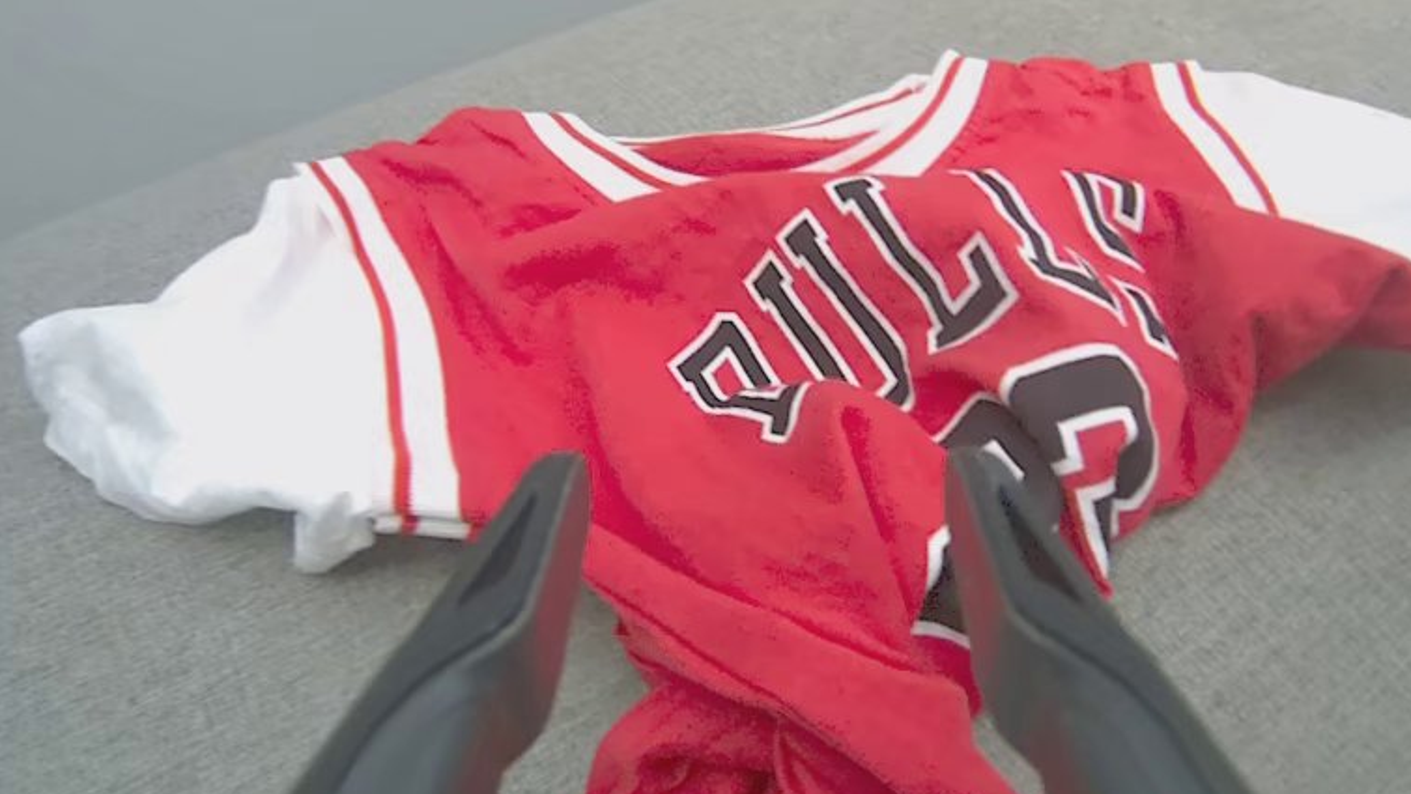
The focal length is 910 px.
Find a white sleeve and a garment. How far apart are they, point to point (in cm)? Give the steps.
White sleeve: pixel (202, 387), depth ≈ 23.6 cm
Garment: pixel (993, 262), depth ≈ 21.4 cm
Offset in the image plane ≈ 20.1 cm
Depth offset = 23.6 − 21.4 = 2.2 cm
Distance = √(offset in the image plane² + depth offset²) = √(20.1² + 2.2²) = 20.2 cm
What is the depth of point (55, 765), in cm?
19.8
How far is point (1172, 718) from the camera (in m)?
0.07
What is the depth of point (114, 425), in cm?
23.9
